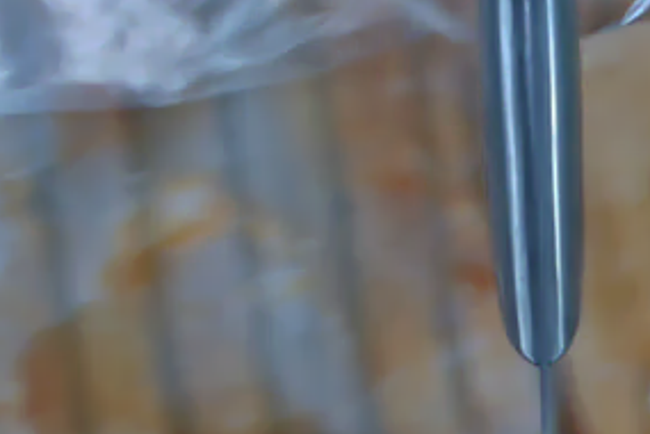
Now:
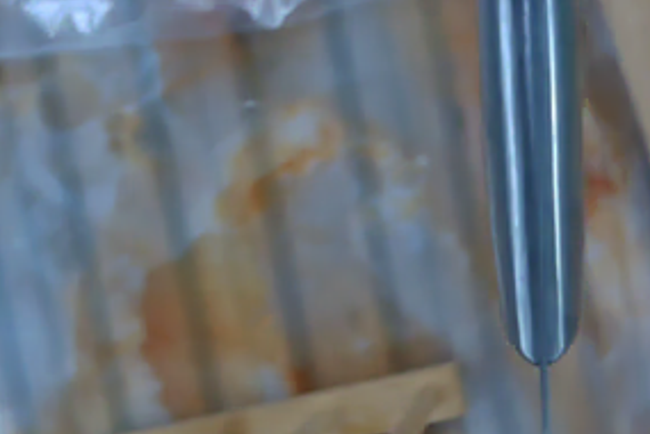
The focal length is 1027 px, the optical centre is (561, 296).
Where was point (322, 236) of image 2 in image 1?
[205, 312]
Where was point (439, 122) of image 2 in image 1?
[326, 207]
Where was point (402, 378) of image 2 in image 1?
out of view
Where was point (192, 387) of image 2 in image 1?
out of view
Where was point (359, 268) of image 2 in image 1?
[240, 346]
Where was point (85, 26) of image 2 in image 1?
out of view
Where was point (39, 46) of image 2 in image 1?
out of view
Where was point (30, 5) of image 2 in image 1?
out of view
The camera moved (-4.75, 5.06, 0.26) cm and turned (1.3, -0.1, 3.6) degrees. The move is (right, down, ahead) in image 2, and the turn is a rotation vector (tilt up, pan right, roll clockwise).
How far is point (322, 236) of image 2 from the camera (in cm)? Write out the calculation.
Same point in image 1: (205, 312)
Lens distortion: small
Without the rotation = (205, 312) rotated by (-1.3, 0.1, -3.6) degrees = (209, 358)
Parallax in y = 358 - 236 = 122 px
Pixels from centre = 358 - 296 = 62 px
Depth = (focal length × move down - pixels from centre × move ahead) / parallax = (1027 × 5.06 - 62 × 0.26) / 122 = (5196.62 - 16.12) / 122 = 5180.5 / 122 = 42.5 cm
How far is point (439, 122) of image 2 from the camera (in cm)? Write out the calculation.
Same point in image 1: (326, 207)
Lens distortion: small
Without the rotation = (326, 207) rotated by (-1.3, 0.1, -3.6) degrees = (324, 245)
Parallax in y = 245 - 122 = 123 px
Pixels from centre = 245 - 296 = -51 px
Depth = (focal length × move down - pixels from centre × move ahead) / parallax = (1027 × 5.06 - (-51) × 0.26) / 123 = (5196.62 - (-13.26)) / 123 = 5209.88 / 123 = 42.4 cm
